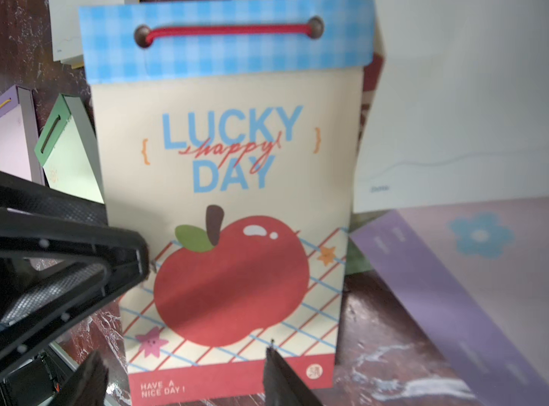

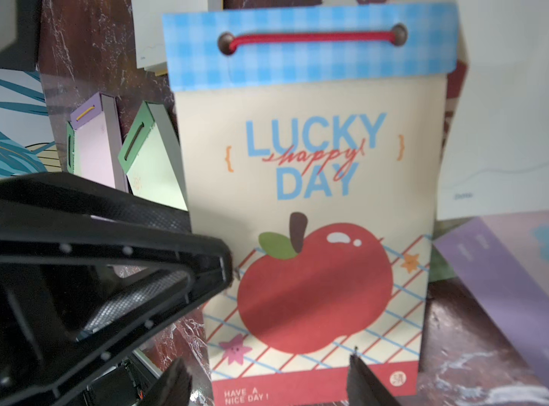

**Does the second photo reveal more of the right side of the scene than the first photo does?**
No

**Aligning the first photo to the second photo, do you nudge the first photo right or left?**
Right

